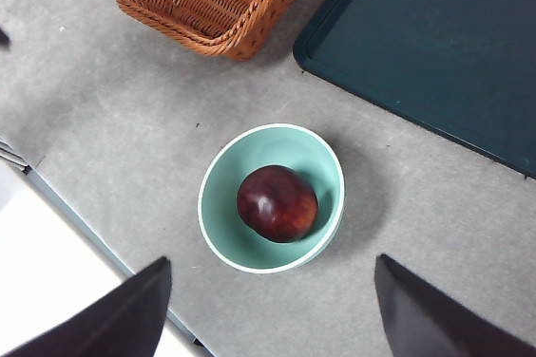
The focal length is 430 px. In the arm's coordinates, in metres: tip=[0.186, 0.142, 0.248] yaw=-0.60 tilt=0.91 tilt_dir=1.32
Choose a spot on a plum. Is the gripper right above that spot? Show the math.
Plum: at (276, 200)
Going straight down, the gripper lands at: (392, 338)
Error right in the image ≈ -0.065 m
Error up in the image ≈ 0.092 m
Image right, in the arm's axes = (cos(yaw), sin(yaw)) = (cos(-0.60), sin(-0.60)) = (0.825, -0.565)
Image up, in the arm's axes = (-sin(yaw), cos(yaw)) = (0.565, 0.825)
Move = error right * image right + error up * image up = -0.065 * (0.825, -0.565) + 0.092 * (0.565, 0.825) = (-0.002, 0.113) m
Target = tip + move = (0.186, 0.142) + (-0.002, 0.113) = (0.184, 0.255) m
Distance to move = sqrt((-0.002)^2 + 0.113^2) = 0.113 m
Lined up (within 0.02 m)? 0.113 >= 0.02, so no
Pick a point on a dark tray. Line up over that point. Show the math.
Dark tray: at (452, 42)
Going straight down, the gripper lands at: (392, 338)
Error right in the image ≈ 0.080 m
Error up in the image ≈ 0.238 m
Image right, in the arm's axes = (cos(yaw), sin(yaw)) = (cos(-0.60), sin(-0.60)) = (0.825, -0.565)
Image up, in the arm's axes = (-sin(yaw), cos(yaw)) = (0.565, 0.825)
Move = error right * image right + error up * image up = 0.080 * (0.825, -0.565) + 0.238 * (0.565, 0.825) = (0.200, 0.151) m
Target = tip + move = (0.186, 0.142) + (0.200, 0.151) = (0.386, 0.293) m
Distance to move = sqrt(0.200^2 + 0.151^2) = 0.251 m
Lined up to begin with (within 0.02 m)? 0.251 >= 0.02, so no
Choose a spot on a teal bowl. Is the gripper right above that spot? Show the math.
Teal bowl: at (293, 146)
Going straight down, the gripper lands at: (392, 338)
Error right in the image ≈ -0.058 m
Error up in the image ≈ 0.148 m
Image right, in the arm's axes = (cos(yaw), sin(yaw)) = (cos(-0.60), sin(-0.60)) = (0.825, -0.565)
Image up, in the arm's axes = (-sin(yaw), cos(yaw)) = (0.565, 0.825)
Move = error right * image right + error up * image up = -0.058 * (0.825, -0.565) + 0.148 * (0.565, 0.825) = (0.036, 0.155) m
Target = tip + move = (0.186, 0.142) + (0.036, 0.155) = (0.222, 0.297) m
Distance to move = sqrt(0.036^2 + 0.155^2) = 0.159 m
Lined up (within 0.02 m)? 0.159 >= 0.02, so no
